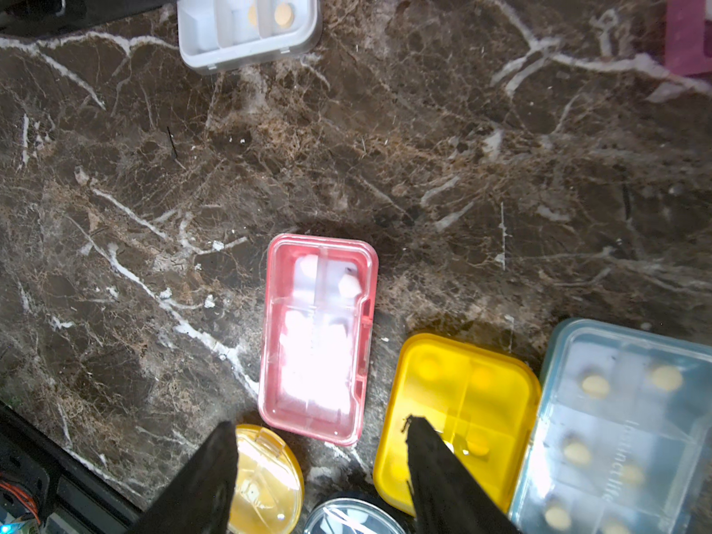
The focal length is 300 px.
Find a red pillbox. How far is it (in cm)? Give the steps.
Location: (316, 337)
Edges: (306, 436), (325, 237)
Apparent span = sqrt((325 - 306)^2 + (436 - 237)^2) = 200 px
Real span: about 11.5 cm
Distance from the camera = focal length * real span / apparent span = 300 * 11.5 / 200 = 17.2 cm
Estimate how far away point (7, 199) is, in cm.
27.3
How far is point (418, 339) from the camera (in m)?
0.167
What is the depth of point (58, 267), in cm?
26.2
